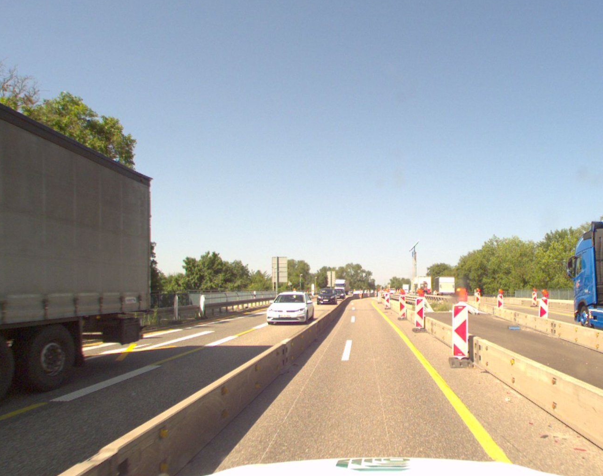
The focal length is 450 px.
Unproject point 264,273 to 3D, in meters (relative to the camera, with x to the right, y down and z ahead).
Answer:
(-5.70, 6.21, 78.46)

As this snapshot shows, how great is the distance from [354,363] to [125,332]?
5.12 meters

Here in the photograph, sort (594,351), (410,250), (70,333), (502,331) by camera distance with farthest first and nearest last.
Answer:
(410,250)
(502,331)
(594,351)
(70,333)

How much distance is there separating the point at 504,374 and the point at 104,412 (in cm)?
573

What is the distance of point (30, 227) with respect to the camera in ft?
23.8

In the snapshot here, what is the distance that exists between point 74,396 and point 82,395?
15 centimetres

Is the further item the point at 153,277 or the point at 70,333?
the point at 153,277

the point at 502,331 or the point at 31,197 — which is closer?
the point at 31,197

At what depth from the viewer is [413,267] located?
48.8m

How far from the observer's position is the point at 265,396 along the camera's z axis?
651 cm

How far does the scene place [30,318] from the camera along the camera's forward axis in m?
7.04

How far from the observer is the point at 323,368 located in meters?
8.55

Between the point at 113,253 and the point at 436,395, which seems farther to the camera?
the point at 113,253

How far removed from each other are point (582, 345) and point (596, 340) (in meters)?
0.65

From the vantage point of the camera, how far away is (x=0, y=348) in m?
6.70

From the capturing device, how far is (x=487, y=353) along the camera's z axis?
304 inches

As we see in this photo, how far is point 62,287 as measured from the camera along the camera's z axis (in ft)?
25.5

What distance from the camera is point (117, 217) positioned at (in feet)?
30.9

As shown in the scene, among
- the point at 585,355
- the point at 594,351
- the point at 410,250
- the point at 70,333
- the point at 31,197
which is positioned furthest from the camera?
the point at 410,250

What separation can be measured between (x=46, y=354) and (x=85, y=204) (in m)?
2.55

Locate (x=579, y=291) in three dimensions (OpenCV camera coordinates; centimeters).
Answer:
(1061, 197, 1580)

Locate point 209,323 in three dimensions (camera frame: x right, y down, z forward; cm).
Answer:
(-406, 396, 2145)

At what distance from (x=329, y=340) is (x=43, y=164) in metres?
8.57
